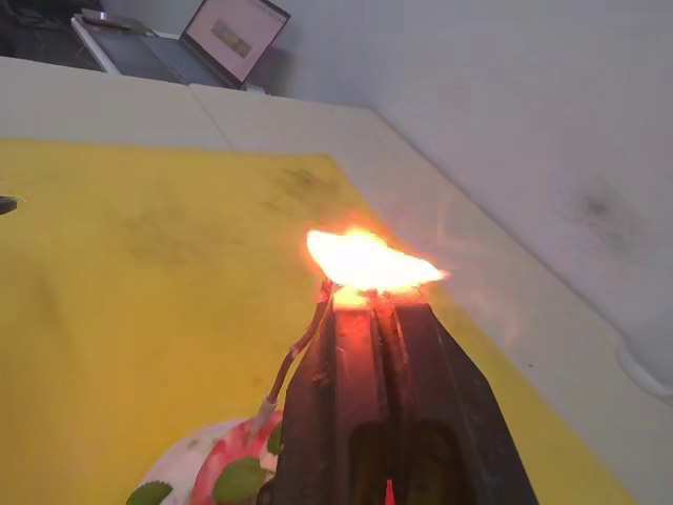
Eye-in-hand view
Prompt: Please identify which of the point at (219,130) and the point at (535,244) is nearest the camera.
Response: The point at (219,130).

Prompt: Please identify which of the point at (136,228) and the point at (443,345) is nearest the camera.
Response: The point at (443,345).

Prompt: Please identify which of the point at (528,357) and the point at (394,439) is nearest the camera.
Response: The point at (394,439).

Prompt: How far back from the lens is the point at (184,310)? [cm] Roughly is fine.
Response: 27 cm.

